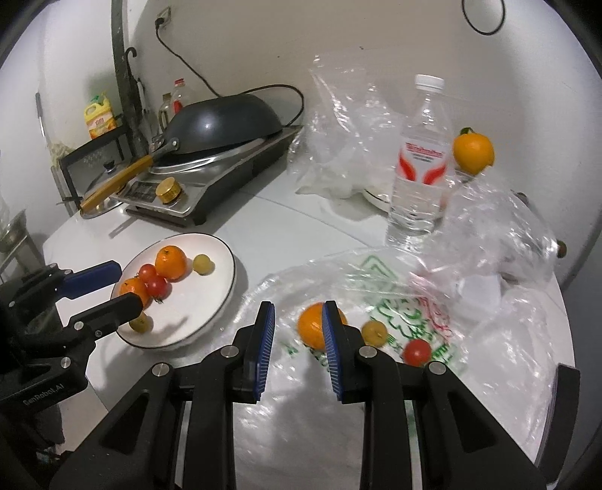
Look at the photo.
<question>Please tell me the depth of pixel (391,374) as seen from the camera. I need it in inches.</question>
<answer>2.5in</answer>
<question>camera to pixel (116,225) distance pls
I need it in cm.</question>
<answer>41.5cm</answer>
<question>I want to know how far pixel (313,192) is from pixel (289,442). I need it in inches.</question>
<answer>15.5in</answer>
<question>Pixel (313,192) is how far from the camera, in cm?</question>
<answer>43.1cm</answer>
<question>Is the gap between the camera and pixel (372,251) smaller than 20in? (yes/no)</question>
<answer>yes</answer>
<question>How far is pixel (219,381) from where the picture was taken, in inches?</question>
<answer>2.5in</answer>
